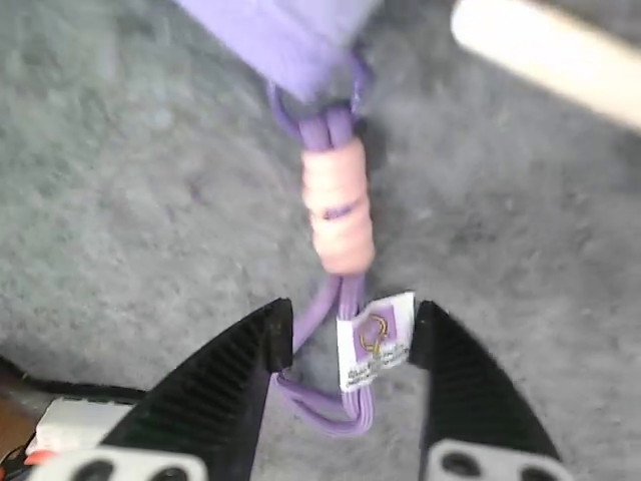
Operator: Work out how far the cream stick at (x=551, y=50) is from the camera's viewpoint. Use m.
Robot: 0.089 m.
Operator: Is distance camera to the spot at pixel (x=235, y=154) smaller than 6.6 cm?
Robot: No.
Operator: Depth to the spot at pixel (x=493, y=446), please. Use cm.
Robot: 7.7 cm.
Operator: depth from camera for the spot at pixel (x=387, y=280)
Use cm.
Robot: 14.6 cm.
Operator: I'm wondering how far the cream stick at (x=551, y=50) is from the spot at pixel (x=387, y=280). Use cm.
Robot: 8.0 cm.
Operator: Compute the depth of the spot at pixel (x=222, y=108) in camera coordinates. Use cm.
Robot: 11.8 cm.
